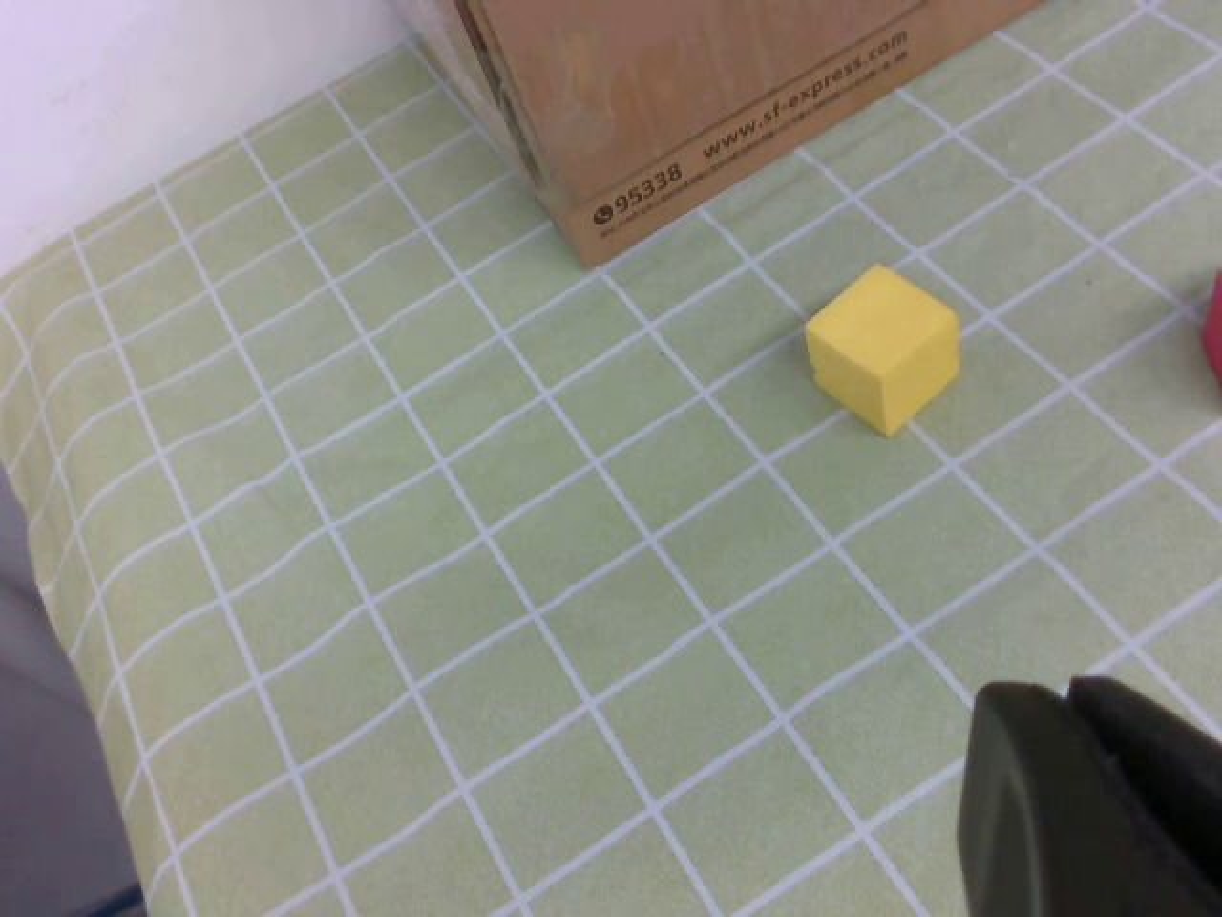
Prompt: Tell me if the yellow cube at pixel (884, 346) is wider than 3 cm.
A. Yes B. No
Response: A.

